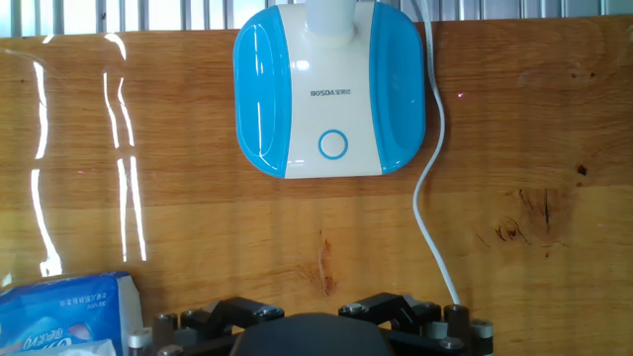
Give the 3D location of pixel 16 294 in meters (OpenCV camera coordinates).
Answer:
(-0.247, 0.098, 0.365)

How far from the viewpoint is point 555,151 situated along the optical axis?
1.350ft

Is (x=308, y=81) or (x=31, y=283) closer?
(x=308, y=81)

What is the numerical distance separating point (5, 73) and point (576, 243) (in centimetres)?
54.0

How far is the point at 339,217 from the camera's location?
406mm

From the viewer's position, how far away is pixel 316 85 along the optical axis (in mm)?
373

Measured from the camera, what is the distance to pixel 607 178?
0.412 metres

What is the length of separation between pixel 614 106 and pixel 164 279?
1.442 ft

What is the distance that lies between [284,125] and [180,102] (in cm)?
10.3

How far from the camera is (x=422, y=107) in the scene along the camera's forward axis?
0.386 metres

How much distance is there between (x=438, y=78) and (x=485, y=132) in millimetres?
65

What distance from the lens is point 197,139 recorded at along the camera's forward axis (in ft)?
1.327

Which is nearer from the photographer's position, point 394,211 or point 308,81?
point 308,81

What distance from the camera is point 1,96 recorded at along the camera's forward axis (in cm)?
40.2

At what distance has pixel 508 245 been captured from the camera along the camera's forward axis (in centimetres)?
41.0

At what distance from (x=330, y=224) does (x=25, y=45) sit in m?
0.319

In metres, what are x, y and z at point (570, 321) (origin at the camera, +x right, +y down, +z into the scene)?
(0.229, 0.135, 0.409)

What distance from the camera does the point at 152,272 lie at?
402 millimetres

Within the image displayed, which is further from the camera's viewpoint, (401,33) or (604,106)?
(604,106)

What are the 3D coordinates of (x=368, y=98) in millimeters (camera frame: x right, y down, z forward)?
(41, -64, 375)

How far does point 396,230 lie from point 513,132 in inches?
5.55
